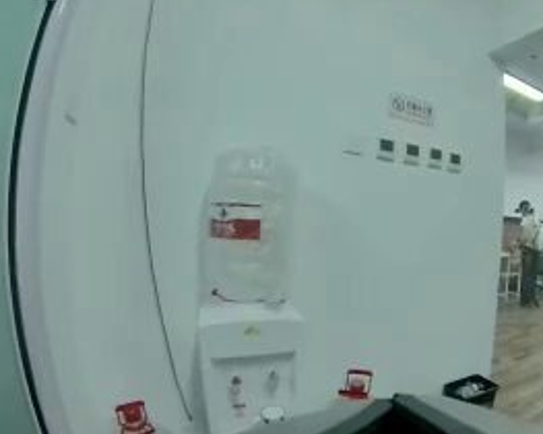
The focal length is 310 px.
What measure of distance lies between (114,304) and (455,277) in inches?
56.30

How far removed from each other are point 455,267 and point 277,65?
120.3 centimetres

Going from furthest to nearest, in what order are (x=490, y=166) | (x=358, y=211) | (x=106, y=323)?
1. (x=490, y=166)
2. (x=358, y=211)
3. (x=106, y=323)

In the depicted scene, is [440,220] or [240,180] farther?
[440,220]

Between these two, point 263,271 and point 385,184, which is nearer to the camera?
point 263,271

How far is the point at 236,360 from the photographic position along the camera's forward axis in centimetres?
86.9

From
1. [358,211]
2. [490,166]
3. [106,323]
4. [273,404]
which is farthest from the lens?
[490,166]

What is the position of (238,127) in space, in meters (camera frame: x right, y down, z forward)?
(-0.122, -0.310, 1.122)

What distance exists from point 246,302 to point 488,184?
1335 mm

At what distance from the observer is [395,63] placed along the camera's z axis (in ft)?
4.082

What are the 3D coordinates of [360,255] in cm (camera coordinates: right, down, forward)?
(34.9, 15.4, 121.7)

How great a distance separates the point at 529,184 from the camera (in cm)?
352.6

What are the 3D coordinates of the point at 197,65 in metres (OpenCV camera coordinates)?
(-0.277, -0.518, 1.092)

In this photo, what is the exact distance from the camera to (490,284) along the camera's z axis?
1.360 meters

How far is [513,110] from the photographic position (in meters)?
3.340

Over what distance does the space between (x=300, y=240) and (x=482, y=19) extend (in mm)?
1617

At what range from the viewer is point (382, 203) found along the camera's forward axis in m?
1.236

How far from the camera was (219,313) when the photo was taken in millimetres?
917

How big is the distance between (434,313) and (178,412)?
1172 millimetres

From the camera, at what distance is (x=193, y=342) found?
3.570ft

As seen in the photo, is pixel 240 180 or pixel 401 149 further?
pixel 401 149

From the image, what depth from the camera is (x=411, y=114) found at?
1.263 meters

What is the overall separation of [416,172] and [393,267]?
44.0cm
